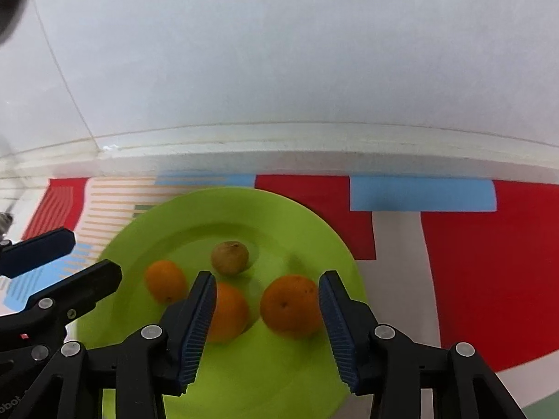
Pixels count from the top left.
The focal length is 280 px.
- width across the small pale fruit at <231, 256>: 2.8 centimeters.
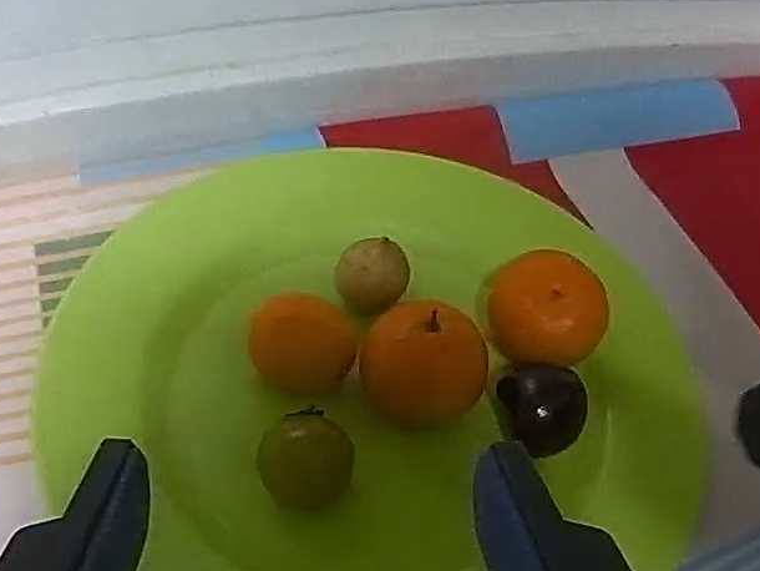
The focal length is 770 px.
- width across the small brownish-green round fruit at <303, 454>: 2.7 centimeters.
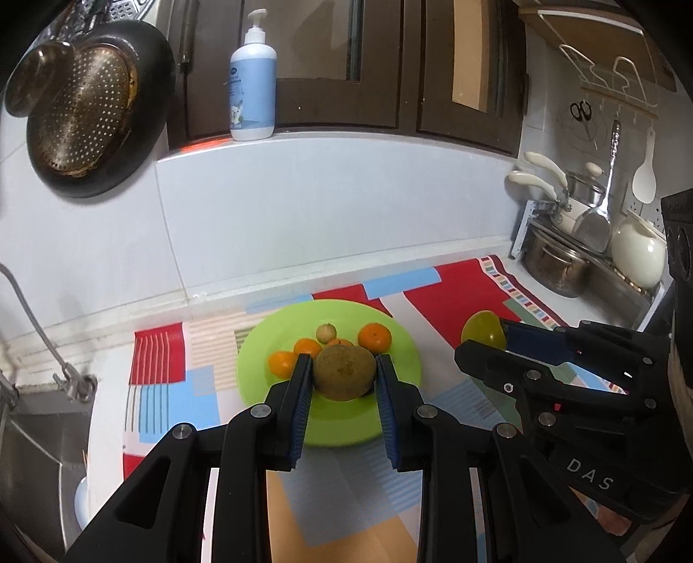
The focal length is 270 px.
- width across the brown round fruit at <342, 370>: 2.6 centimeters.
